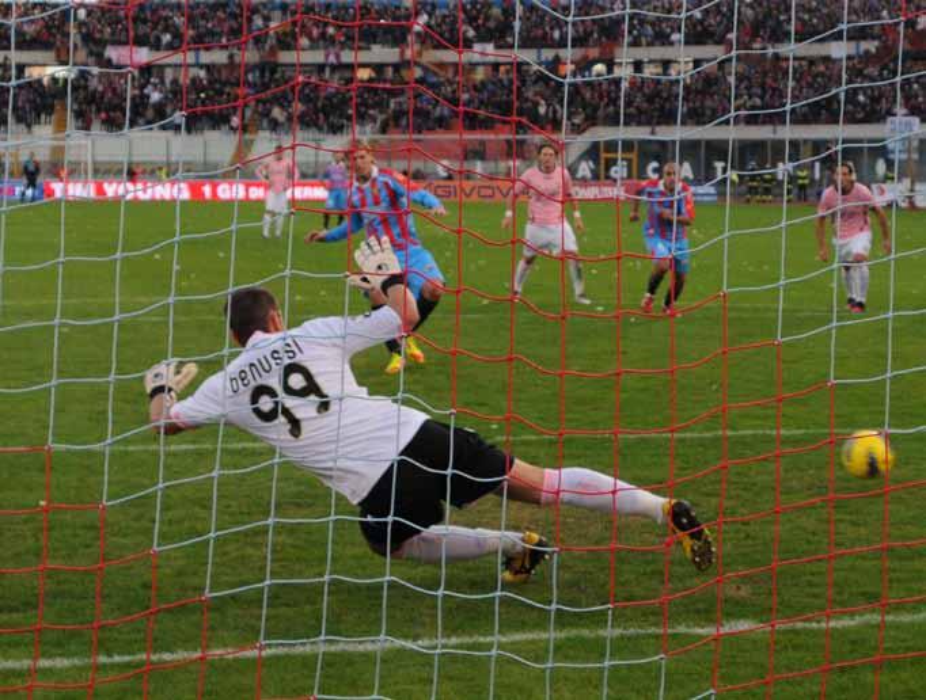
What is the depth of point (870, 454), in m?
7.000
